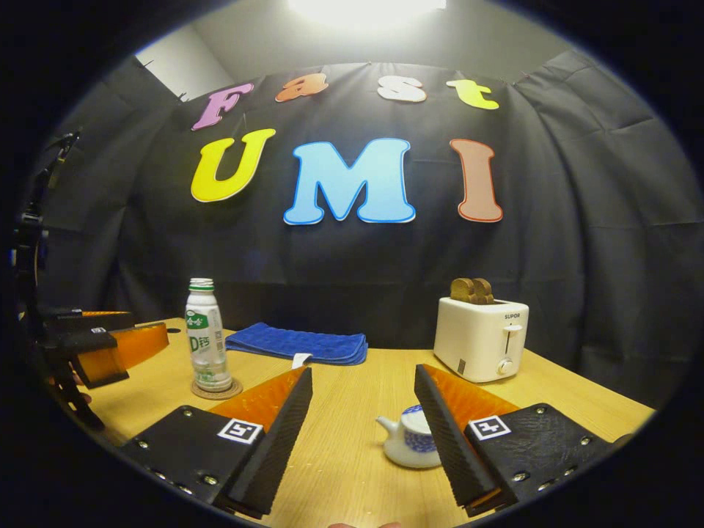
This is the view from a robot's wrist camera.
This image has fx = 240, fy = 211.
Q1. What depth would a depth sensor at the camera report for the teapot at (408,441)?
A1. 14.8 cm, roughly.

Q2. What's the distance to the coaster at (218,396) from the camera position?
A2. Looks like 25.9 cm.

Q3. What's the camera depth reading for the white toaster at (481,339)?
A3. It's about 33.8 cm away.

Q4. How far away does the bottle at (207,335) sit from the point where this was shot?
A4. 26.4 cm or so.

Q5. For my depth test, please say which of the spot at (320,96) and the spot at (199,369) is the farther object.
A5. Probably the spot at (320,96).

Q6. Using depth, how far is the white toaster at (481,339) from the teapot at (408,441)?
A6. It comes to 25.9 cm.

